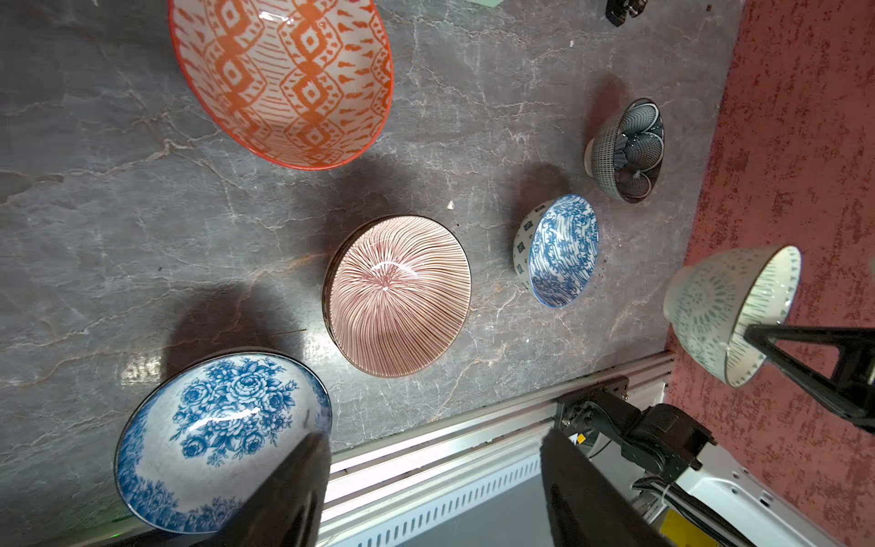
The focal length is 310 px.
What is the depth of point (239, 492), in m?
0.221
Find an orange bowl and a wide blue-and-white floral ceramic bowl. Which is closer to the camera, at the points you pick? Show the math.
Orange bowl: pixel (287, 65), depth ≈ 21.4 cm
Wide blue-and-white floral ceramic bowl: pixel (557, 234), depth ≈ 38.5 cm
Comparison: 21.4 < 38.5
Closer: orange bowl
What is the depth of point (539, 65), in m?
0.341
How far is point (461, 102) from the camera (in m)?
0.300
